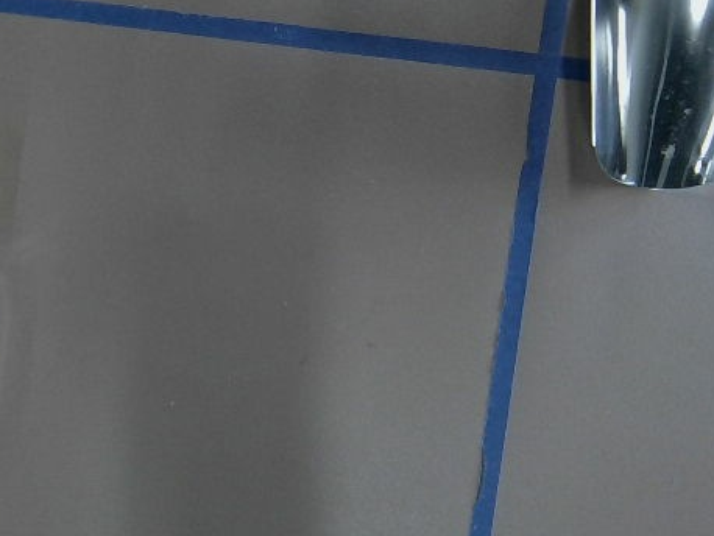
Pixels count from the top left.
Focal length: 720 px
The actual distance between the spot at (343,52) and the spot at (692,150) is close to 6.4 inches.
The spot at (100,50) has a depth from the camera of 13.1 inches.
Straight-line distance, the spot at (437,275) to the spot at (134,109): 6.4 inches.
